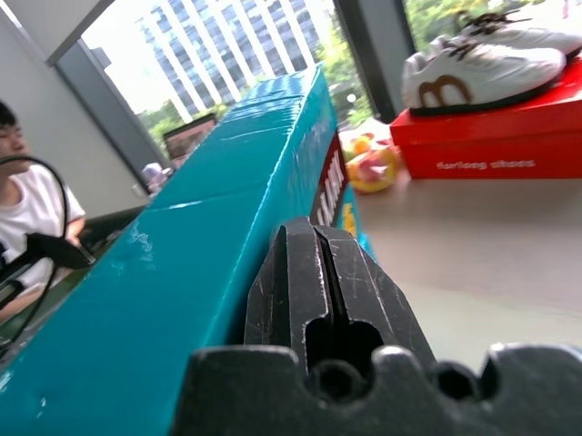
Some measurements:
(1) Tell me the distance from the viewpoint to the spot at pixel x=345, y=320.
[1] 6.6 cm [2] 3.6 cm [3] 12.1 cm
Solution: [1] 6.6 cm
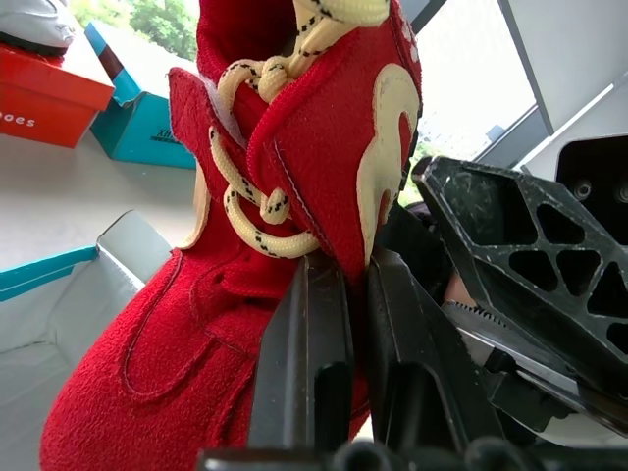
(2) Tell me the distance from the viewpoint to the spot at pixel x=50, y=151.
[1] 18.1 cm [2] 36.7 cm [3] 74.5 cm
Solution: [2] 36.7 cm
